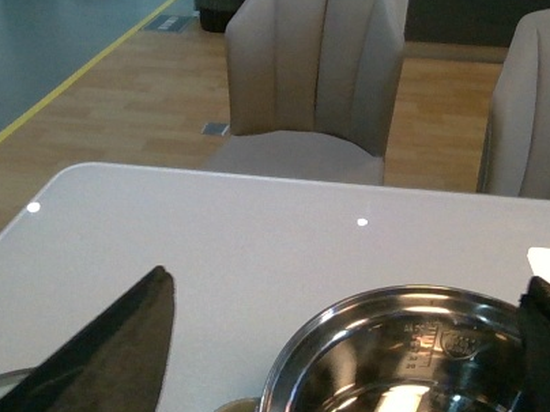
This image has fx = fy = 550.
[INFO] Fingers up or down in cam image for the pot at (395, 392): down
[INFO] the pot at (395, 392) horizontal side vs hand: right
